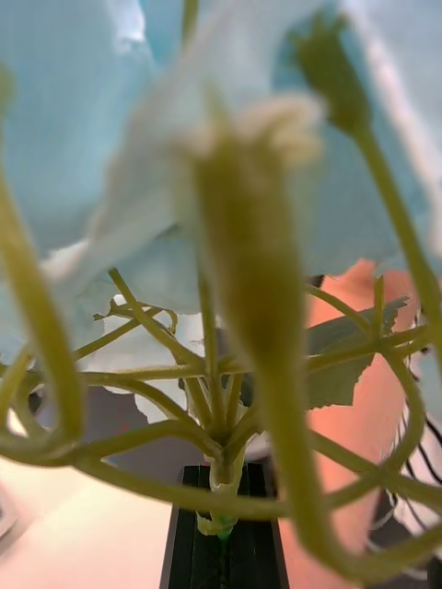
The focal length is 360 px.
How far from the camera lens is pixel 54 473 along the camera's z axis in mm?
752

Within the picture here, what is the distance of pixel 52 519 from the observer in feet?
2.154

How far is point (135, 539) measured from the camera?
1.946 feet

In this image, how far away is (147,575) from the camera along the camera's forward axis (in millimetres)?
541

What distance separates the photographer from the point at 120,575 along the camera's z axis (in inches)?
21.57

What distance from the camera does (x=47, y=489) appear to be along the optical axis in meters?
0.720

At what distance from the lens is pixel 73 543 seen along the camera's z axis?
60.9 centimetres
